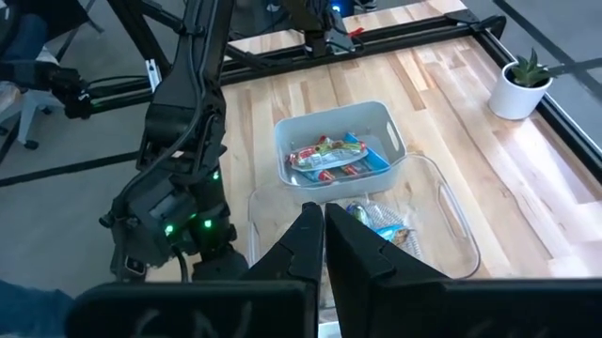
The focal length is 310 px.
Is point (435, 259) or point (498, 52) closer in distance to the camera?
point (435, 259)

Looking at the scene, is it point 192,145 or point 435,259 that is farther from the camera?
point 435,259

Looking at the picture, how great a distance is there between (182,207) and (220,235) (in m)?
0.086

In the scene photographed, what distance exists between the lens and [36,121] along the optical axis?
85.49 inches

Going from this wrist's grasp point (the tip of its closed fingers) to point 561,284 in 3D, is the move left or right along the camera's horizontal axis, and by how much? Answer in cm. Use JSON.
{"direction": "right", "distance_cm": 2.1}

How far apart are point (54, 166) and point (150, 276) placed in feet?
6.238

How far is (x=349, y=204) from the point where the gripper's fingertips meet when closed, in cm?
39.7

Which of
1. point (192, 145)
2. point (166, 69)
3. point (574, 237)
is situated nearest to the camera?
point (192, 145)

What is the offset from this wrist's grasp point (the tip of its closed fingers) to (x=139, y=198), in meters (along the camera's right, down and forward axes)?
(-0.156, 0.010, 0.170)

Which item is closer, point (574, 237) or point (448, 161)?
point (574, 237)

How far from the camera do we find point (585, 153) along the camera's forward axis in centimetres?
48.3

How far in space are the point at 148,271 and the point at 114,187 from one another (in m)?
1.449

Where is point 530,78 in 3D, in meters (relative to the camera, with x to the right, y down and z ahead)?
(0.389, -0.149, 0.509)

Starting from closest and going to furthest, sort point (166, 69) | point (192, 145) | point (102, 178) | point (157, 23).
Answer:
1. point (192, 145)
2. point (157, 23)
3. point (166, 69)
4. point (102, 178)

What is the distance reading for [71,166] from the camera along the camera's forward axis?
1.851m

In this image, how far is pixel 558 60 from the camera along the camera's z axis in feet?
5.902

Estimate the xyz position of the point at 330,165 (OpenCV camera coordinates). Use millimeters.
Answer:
(53, -2, 517)

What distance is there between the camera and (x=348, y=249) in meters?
0.076

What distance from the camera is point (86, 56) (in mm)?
2595

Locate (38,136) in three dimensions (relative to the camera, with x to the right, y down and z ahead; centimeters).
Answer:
(-178.4, -20.9, 207.8)

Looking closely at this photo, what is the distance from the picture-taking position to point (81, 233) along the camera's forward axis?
1552 mm

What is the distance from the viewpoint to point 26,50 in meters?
1.713

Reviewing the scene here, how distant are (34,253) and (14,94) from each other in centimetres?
137.6

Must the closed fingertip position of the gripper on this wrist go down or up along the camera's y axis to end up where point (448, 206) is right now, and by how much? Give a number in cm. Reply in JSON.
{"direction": "down", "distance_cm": 4.3}

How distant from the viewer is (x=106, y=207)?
162.4cm

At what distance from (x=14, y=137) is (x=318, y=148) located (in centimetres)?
256.5

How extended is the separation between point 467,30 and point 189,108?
69.6 centimetres
